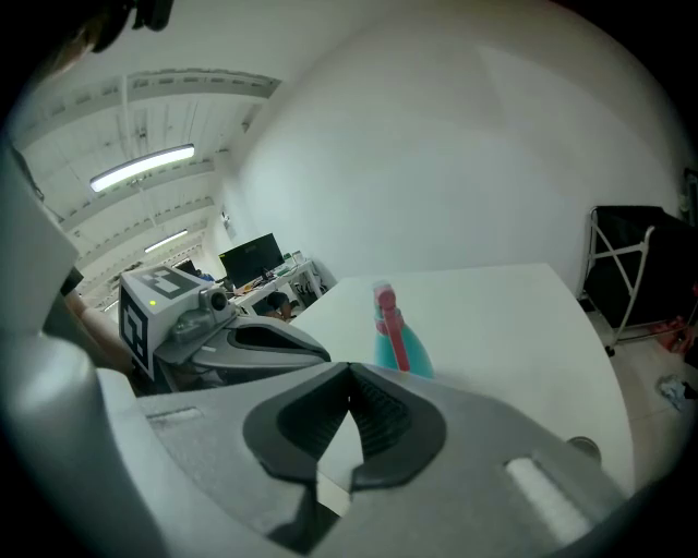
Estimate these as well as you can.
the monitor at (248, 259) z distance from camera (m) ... 1.5
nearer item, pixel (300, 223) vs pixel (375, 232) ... pixel (375, 232)
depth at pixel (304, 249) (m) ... 1.9
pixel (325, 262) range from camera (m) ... 1.9
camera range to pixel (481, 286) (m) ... 0.4
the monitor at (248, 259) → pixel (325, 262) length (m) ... 0.8
